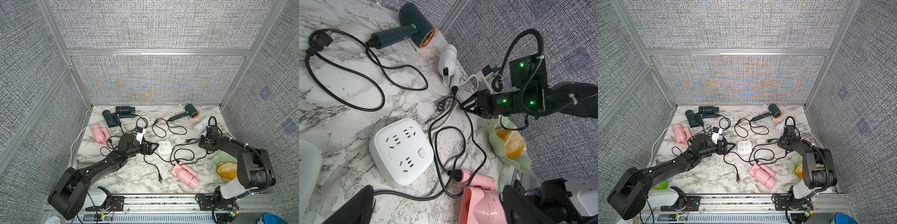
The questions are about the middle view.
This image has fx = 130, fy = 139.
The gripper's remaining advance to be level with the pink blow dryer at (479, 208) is 0.086 m.
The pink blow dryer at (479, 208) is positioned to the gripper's right.
